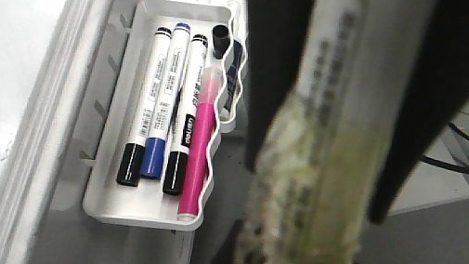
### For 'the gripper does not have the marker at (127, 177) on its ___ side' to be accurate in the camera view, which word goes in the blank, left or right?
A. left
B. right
B

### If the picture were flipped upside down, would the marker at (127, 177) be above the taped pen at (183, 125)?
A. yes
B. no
A

